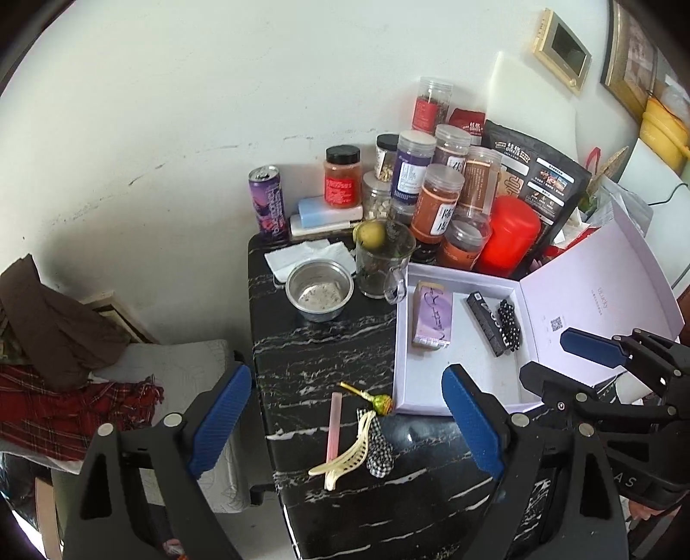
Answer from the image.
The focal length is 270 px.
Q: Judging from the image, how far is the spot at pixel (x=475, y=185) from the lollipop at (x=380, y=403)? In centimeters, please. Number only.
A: 34.7
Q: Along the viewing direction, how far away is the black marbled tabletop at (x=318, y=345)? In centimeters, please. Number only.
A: 38.8
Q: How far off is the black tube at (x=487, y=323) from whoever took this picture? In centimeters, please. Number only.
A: 38.7
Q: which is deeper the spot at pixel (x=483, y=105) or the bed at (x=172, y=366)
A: bed at (x=172, y=366)
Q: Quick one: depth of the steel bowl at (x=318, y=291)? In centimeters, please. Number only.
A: 44.0
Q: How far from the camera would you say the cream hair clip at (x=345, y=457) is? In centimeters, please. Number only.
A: 26.7
